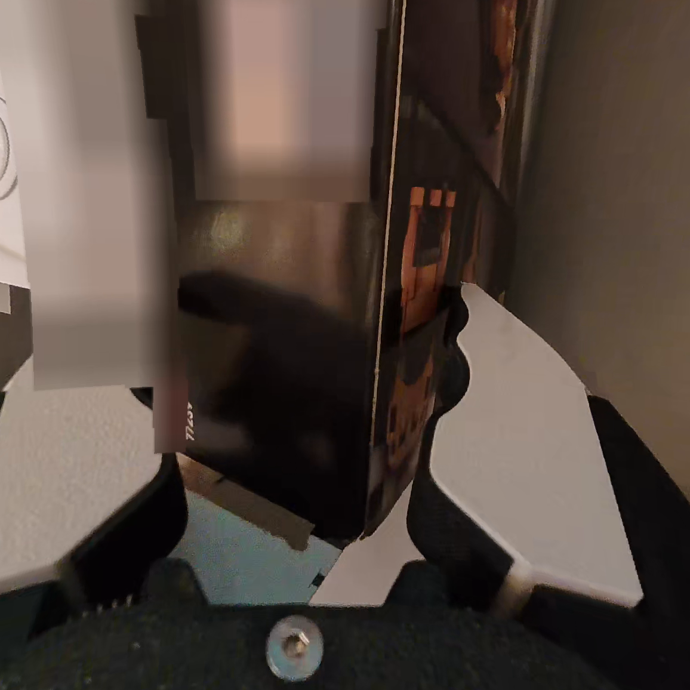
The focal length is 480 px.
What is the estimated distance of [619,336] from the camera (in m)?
0.23

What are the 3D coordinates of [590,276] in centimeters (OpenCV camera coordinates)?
(10.9, -3.4, 22.9)

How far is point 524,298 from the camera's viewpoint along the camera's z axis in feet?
0.79

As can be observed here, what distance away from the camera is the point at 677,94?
0.20 metres

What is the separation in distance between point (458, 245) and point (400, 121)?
2.03 inches

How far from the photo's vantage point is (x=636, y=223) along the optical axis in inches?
8.60

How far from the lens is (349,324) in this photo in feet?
0.33

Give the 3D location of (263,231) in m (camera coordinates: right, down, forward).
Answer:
(-0.018, -0.025, 0.099)

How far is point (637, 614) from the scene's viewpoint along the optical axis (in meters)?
0.06

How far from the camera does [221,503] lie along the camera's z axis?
0.13 m

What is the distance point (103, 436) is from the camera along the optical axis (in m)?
0.07

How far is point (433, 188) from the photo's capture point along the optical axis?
110 millimetres

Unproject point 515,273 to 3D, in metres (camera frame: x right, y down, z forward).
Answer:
(0.080, -0.037, 0.240)
